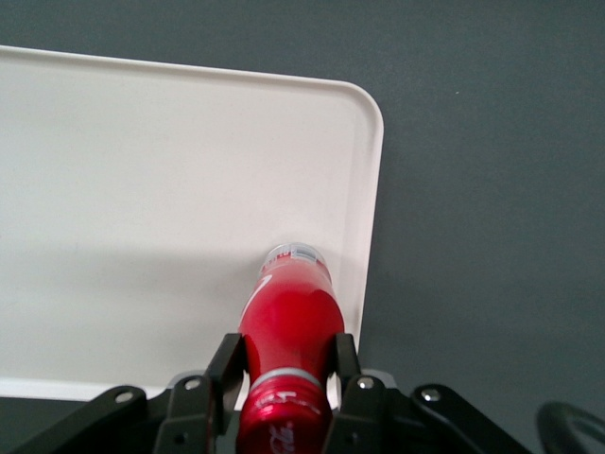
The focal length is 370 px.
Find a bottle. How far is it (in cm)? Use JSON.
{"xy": [288, 311], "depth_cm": 13.9}
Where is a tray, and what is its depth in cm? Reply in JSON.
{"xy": [142, 190], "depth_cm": 27.4}
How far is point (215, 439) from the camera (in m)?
0.106
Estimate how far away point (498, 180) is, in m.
0.290
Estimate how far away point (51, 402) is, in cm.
29.1
